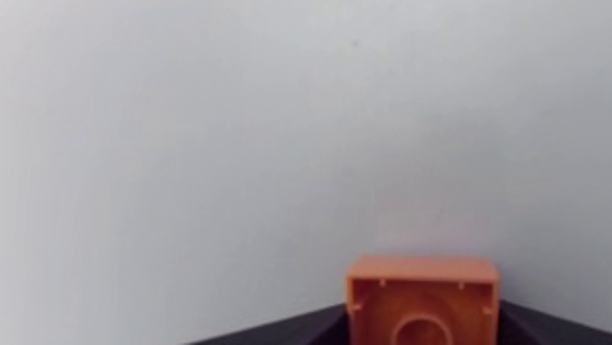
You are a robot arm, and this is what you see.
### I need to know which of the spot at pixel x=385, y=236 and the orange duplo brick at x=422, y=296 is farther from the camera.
The spot at pixel x=385, y=236

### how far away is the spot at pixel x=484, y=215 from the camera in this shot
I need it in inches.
Approximately 4.2 inches

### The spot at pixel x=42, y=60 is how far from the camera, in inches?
Approximately 6.0 inches

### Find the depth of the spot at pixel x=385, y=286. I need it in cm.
Approximately 9.3 centimeters

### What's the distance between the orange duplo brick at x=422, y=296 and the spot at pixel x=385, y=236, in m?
Approximately 0.026 meters

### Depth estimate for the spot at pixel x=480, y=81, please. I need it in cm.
Approximately 10.7 centimeters

